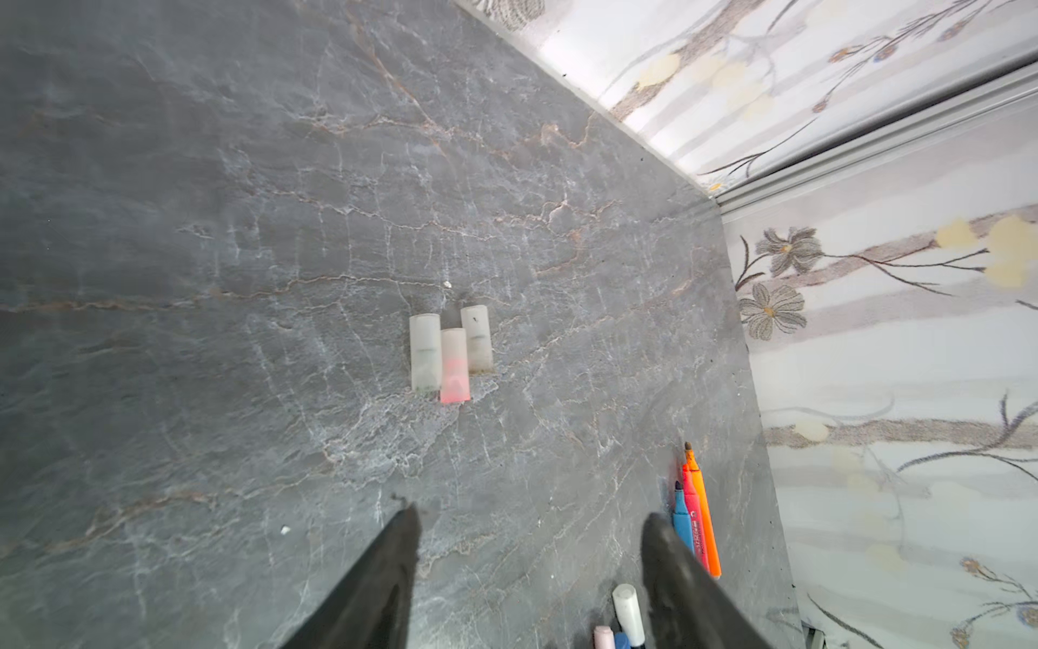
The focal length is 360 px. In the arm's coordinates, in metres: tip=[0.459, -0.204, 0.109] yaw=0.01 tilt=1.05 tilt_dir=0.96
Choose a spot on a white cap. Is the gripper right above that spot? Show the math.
White cap: at (625, 598)
Where the gripper would land: (371, 498)
Gap right in the picture ≈ 0.182 m
Gap up in the picture ≈ -0.076 m
Picture right, in the arm's axes = (cos(yaw), sin(yaw)) = (cos(0.01), sin(0.01)) = (1.000, 0.010)
Picture up, in the arm's axes = (-sin(yaw), cos(yaw)) = (-0.010, 1.000)
Move = gap right · picture right + gap up · picture up = 0.182 · (1.000, 0.010) + (-0.076) · (-0.010, 1.000) = (0.183, -0.074) m
Goal = tip + move = (0.459, -0.204) + (0.183, -0.074) = (0.642, -0.278) m
Length of the move = √(0.183² + (-0.074)²) = 0.197 m
Lined up (within 0.02 m)? 0.197 ≥ 0.02, so no
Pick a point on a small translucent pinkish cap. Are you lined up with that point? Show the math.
Small translucent pinkish cap: at (456, 357)
Where the gripper would land: (371, 498)
Gap right in the picture ≈ 0.030 m
Gap up in the picture ≈ 0.061 m
Picture right, in the arm's axes = (cos(yaw), sin(yaw)) = (cos(0.01), sin(0.01)) = (1.000, 0.010)
Picture up, in the arm's axes = (-sin(yaw), cos(yaw)) = (-0.010, 1.000)
Move = gap right · picture right + gap up · picture up = 0.030 · (1.000, 0.010) + 0.061 · (-0.010, 1.000) = (0.029, 0.061) m
Goal = tip + move = (0.459, -0.204) + (0.029, 0.061) = (0.488, -0.143) m
Length of the move = √(0.029² + 0.061²) = 0.068 m
Lined up (within 0.02 m)? 0.068 ≥ 0.02, so no
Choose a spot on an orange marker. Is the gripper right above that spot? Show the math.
Orange marker: at (690, 456)
Where the gripper would land: (371, 498)
Gap right in the picture ≈ 0.317 m
Gap up in the picture ≈ 0.009 m
Picture right, in the arm's axes = (cos(yaw), sin(yaw)) = (cos(0.01), sin(0.01)) = (1.000, 0.010)
Picture up, in the arm's axes = (-sin(yaw), cos(yaw)) = (-0.010, 1.000)
Move = gap right · picture right + gap up · picture up = 0.317 · (1.000, 0.010) + 0.009 · (-0.010, 1.000) = (0.317, 0.012) m
Goal = tip + move = (0.459, -0.204) + (0.317, 0.012) = (0.776, -0.192) m
Length of the move = √(0.317² + 0.012²) = 0.317 m
Lined up (within 0.02 m)? 0.317 ≥ 0.02, so no
